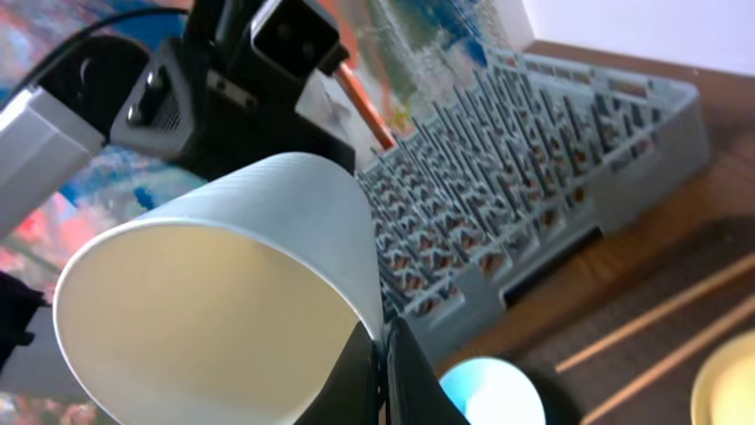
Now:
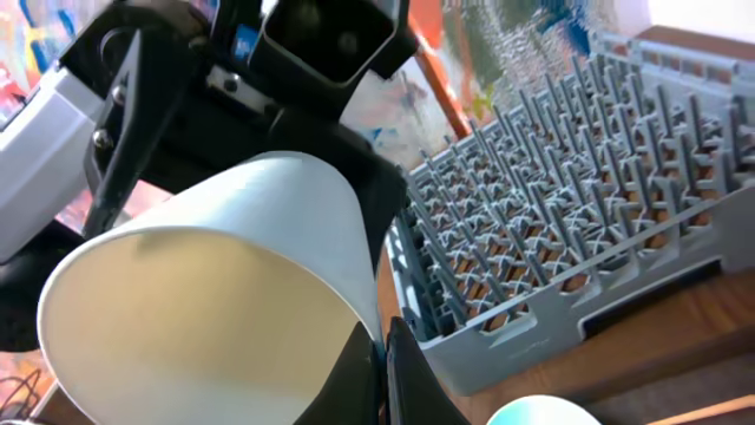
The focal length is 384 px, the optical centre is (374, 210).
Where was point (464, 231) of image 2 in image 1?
[397, 233]
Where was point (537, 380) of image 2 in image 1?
[471, 349]
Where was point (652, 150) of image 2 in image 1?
[543, 143]
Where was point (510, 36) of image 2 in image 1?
[419, 54]
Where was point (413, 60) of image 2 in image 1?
[335, 82]
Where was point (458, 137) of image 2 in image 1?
[384, 149]
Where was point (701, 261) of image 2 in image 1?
[584, 228]
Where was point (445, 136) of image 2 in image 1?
[371, 149]
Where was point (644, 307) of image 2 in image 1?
[549, 273]
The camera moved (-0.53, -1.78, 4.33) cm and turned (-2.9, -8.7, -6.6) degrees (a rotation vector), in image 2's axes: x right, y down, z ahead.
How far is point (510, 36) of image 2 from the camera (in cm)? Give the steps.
Match in image 1: (419, 54)
Lens distortion: small
Corrected for the turn = (419, 54) rotated by (2.9, 8.7, 6.6) degrees = (501, 35)
Shift in x = 501 − 510 = -9 px, too small to triangulate
Depth by eye ≈ 78.2 cm
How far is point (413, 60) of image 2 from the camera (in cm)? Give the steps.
Match in image 1: (335, 82)
Lens distortion: small
Corrected for the turn = (335, 82) rotated by (2.9, 8.7, 6.6) degrees = (410, 60)
Shift in x = 410 − 413 = -3 px, too small to triangulate
Depth by eye ≈ 80.0 cm
